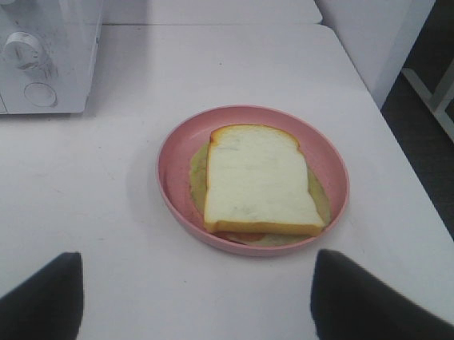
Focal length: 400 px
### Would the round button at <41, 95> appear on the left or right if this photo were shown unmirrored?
left

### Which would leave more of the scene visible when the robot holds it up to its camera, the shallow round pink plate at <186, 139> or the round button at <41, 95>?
the round button

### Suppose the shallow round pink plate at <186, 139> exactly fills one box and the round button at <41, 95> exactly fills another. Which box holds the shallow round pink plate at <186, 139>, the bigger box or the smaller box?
the bigger box

